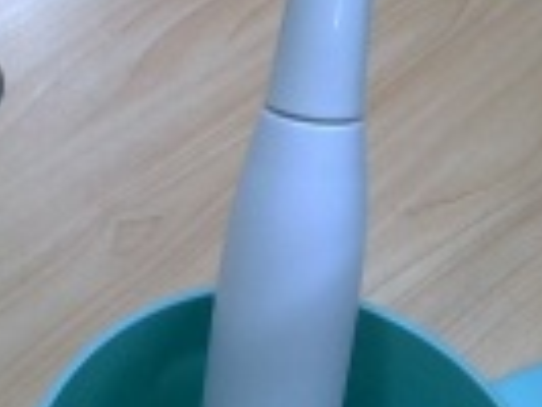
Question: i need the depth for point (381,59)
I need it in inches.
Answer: Maybe 14.4 inches.

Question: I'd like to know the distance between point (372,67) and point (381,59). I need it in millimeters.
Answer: Approximately 7 millimeters.

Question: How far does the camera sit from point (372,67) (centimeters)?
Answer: 36.0 centimeters from the camera.

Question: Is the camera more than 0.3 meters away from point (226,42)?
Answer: yes

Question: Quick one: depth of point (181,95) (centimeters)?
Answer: It's about 33.5 centimeters away.

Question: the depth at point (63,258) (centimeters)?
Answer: It's about 28.2 centimeters away.

